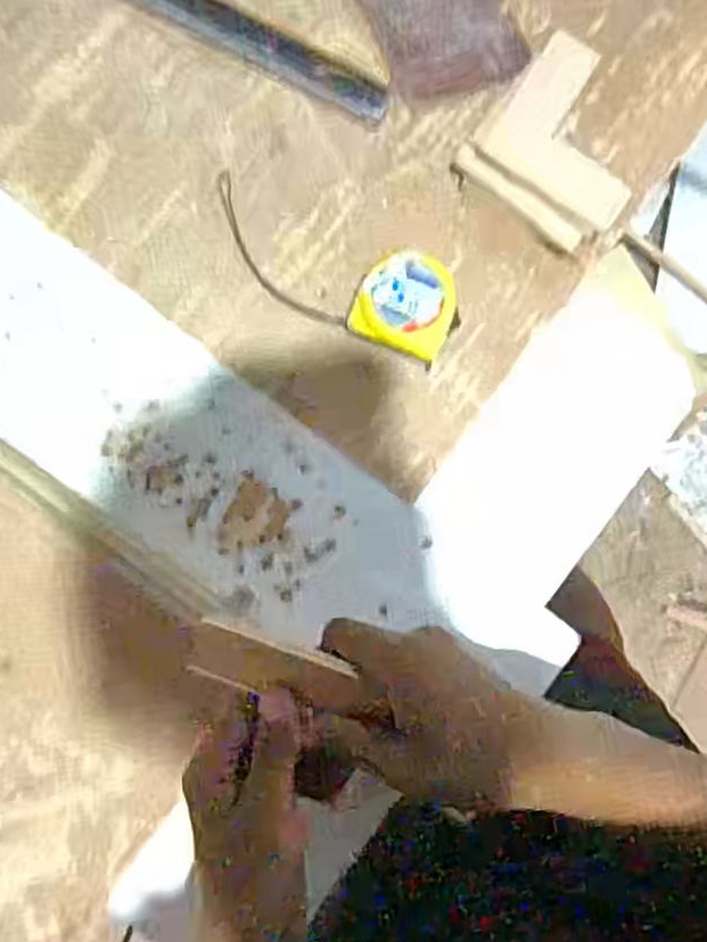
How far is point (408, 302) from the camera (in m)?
0.522
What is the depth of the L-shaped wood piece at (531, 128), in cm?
55.4
